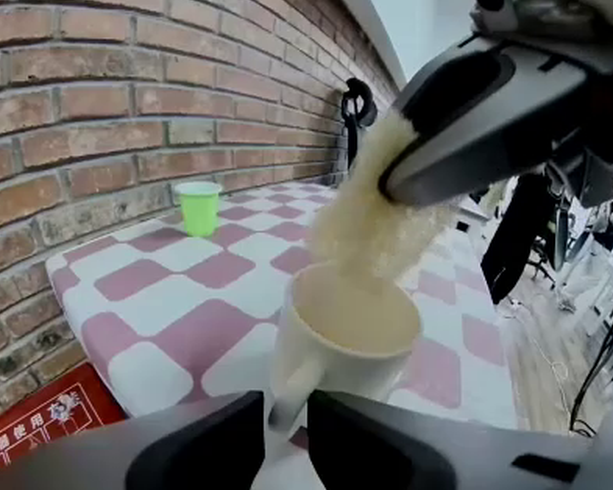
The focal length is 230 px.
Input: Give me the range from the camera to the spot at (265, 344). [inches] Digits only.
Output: 8.1
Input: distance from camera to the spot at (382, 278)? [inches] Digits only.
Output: 5.6
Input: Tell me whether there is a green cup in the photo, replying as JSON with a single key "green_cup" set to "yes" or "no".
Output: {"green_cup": "yes"}
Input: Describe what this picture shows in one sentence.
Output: A robotic gripper holds a fluffy cream-coloured piece of material over a mug on a checkered surface beside a brick-patterned wall, with a green cup further back.
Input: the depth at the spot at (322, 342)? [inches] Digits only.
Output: 4.7
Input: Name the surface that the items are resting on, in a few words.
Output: A pink and white checkered tabletop
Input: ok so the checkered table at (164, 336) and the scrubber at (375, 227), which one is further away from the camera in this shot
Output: checkered table
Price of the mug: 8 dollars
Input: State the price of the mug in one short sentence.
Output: The mug costs 8 dollars.
